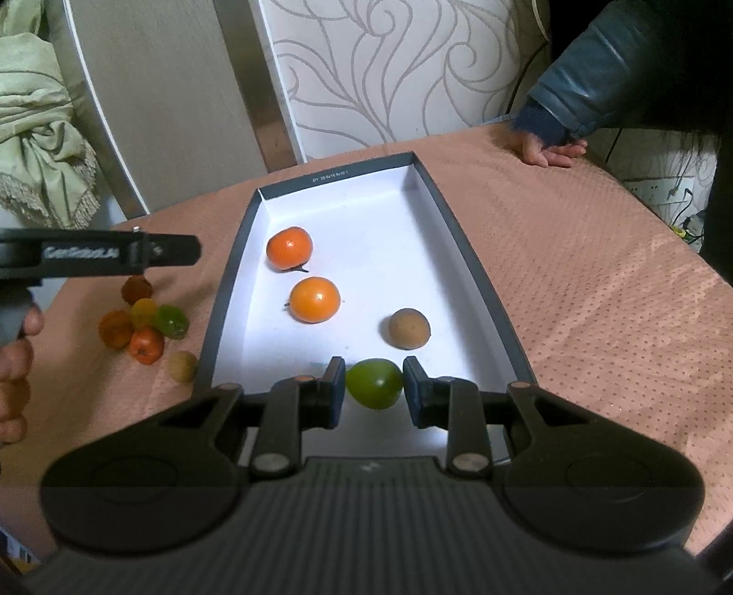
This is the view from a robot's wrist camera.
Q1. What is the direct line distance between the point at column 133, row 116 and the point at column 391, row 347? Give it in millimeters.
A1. 598 millimeters

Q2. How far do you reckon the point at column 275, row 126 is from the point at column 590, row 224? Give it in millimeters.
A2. 470 millimeters

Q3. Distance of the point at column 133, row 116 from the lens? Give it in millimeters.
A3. 442 millimeters

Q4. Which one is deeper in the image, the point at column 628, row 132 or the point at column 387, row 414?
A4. The point at column 628, row 132

